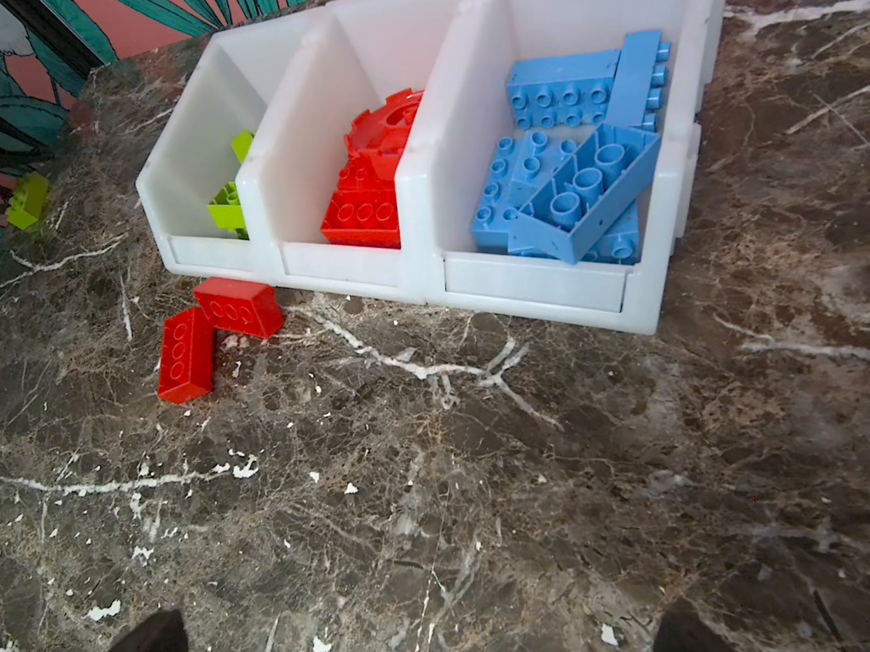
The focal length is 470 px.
After rotating the frame by 180°, which direction from the blue brick at (558, 89), left or right, would you look to find the lime green lego at (32, 189)? -> right
In standard image coordinates, is the x value of the lime green lego at (32, 189) greater than half the image width? -> no
